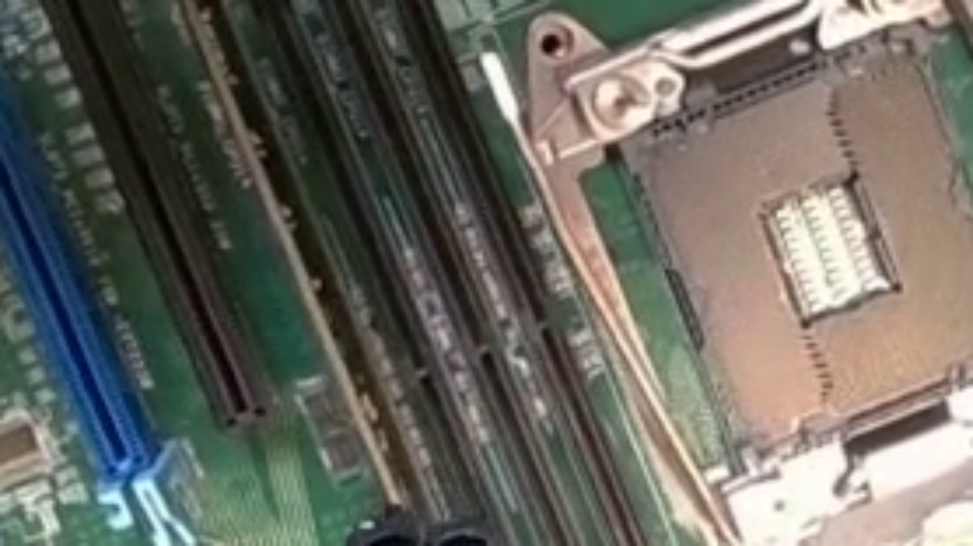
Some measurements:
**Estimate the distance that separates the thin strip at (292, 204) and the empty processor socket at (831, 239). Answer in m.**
~0.086 m

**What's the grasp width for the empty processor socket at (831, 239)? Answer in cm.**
That'd be about 4.8 cm.

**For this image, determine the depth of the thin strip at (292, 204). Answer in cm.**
Estimated at 22.0 cm.

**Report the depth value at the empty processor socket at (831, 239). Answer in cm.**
Around 22.0 cm.

